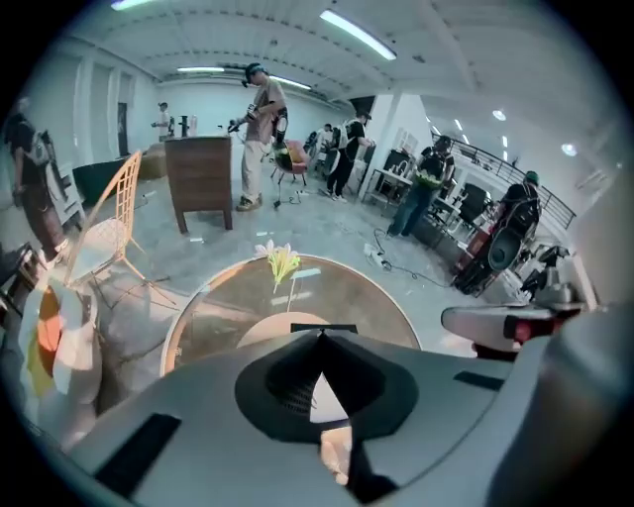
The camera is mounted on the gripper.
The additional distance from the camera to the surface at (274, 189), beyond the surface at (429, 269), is 0.66 m.
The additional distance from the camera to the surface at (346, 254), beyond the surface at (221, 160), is 0.54 m.
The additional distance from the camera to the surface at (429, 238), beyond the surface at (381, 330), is 1.81 m.
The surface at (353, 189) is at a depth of 3.42 m.
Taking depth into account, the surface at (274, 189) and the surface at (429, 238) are 2.72 m apart.
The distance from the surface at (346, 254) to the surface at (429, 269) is 1.16 m.
